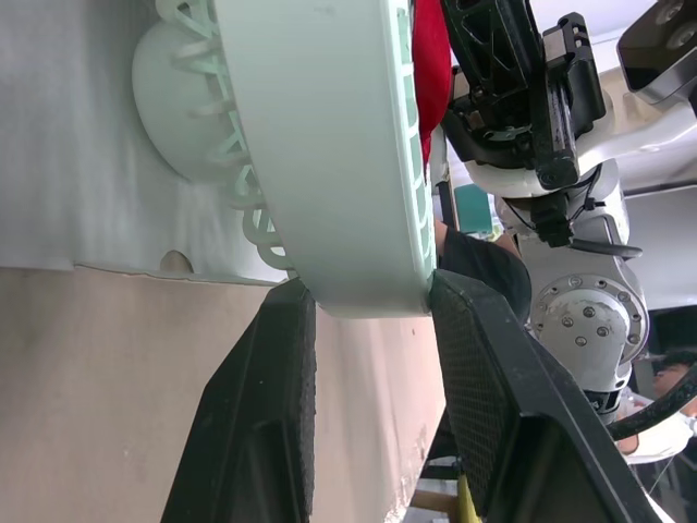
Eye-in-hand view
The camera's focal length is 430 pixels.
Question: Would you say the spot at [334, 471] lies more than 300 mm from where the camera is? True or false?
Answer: False

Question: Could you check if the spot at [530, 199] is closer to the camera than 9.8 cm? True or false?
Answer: False

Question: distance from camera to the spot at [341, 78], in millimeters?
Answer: 62 mm from the camera.

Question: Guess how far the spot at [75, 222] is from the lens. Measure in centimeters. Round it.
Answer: Looks like 11 cm.

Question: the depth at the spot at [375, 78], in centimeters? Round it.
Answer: I'd estimate 6 cm.

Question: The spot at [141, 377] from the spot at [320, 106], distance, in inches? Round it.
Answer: Just about 4 in.

